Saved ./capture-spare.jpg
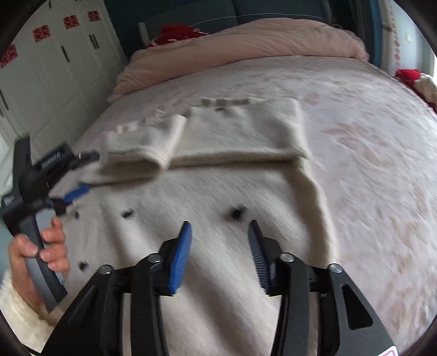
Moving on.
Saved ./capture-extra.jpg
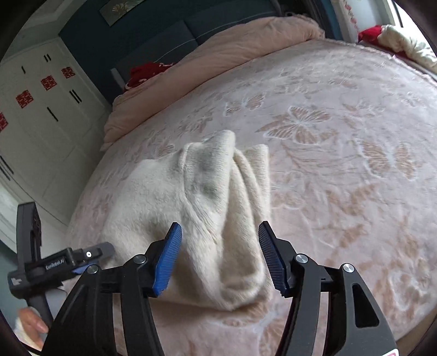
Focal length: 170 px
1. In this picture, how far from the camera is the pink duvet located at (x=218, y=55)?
About 30.0 inches.
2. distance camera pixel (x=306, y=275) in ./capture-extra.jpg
It's about 2.4 inches away.
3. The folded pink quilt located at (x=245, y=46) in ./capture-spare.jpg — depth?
It's about 25.3 inches away.
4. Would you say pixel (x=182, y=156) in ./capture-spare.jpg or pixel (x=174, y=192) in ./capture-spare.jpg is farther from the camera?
My answer is pixel (x=182, y=156) in ./capture-spare.jpg.
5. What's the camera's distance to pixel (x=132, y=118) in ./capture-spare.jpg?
Roughly 19.4 inches.
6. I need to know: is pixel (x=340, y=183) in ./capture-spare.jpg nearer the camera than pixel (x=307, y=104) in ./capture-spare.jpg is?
yes
